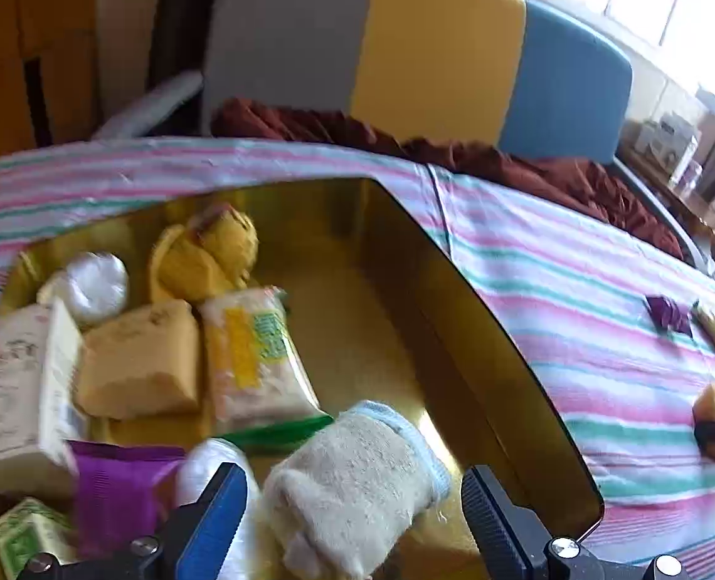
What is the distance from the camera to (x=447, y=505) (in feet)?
0.57

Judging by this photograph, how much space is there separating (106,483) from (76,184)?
39.7 cm

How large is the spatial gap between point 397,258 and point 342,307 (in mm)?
56

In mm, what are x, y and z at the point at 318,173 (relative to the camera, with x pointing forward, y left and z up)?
(400, 40, 127)

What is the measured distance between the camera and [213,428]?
16.8 cm

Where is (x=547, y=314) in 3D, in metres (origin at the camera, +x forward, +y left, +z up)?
(0.297, -0.160, -0.015)

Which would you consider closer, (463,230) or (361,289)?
(361,289)

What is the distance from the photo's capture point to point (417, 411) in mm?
210

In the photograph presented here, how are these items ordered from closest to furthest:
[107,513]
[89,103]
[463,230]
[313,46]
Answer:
1. [107,513]
2. [463,230]
3. [313,46]
4. [89,103]

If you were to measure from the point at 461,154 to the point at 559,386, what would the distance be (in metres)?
0.35

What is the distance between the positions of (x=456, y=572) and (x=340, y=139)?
0.53 metres

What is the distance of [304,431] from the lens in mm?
175

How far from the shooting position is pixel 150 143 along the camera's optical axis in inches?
17.21

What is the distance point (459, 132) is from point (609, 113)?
1.549ft

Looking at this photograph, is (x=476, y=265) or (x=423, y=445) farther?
(x=476, y=265)

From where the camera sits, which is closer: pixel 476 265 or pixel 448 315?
pixel 448 315

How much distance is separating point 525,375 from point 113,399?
0.685 ft

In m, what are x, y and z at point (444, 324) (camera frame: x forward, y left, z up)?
(0.241, -0.055, -0.021)

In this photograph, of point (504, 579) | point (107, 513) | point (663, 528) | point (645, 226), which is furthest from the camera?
point (645, 226)

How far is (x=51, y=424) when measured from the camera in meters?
0.12

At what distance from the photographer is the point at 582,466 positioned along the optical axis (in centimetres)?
14.0

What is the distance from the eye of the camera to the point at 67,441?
0.13 m

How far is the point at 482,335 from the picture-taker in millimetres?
208
